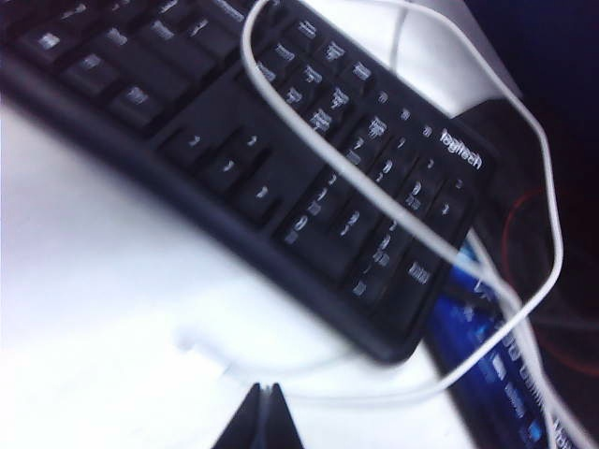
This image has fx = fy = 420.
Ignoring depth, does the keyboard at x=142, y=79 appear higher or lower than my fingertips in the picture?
higher
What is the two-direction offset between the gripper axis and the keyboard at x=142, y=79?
left by 6.6 cm and up by 3.7 cm
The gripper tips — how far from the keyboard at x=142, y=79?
15.1 cm
